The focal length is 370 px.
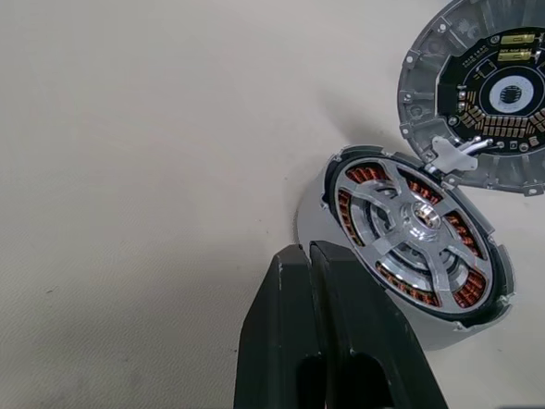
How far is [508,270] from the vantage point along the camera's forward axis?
0.145m

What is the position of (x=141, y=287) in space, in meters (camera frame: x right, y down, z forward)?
(-0.041, 0.026, 0.113)

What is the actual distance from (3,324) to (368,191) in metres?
0.131

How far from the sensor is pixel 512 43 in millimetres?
153

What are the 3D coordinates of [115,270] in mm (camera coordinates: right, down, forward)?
(-49, 21, 113)

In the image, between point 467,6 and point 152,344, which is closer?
point 152,344

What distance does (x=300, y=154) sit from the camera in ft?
0.624

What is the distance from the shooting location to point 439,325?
0.128m

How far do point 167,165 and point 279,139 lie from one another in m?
0.065

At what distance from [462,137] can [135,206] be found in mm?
150

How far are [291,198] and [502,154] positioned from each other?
0.323 ft

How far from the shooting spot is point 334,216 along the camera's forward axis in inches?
5.44

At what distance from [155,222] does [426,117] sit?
137 mm

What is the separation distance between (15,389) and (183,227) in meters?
0.067

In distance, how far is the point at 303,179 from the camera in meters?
0.179

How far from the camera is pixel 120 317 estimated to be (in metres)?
0.105

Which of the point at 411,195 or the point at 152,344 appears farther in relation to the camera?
the point at 411,195

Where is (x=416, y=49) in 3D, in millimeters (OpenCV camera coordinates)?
(68, -73, 174)

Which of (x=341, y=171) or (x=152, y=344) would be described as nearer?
(x=152, y=344)

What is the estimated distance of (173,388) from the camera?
0.321 ft

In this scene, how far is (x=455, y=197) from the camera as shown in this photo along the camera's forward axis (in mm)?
156
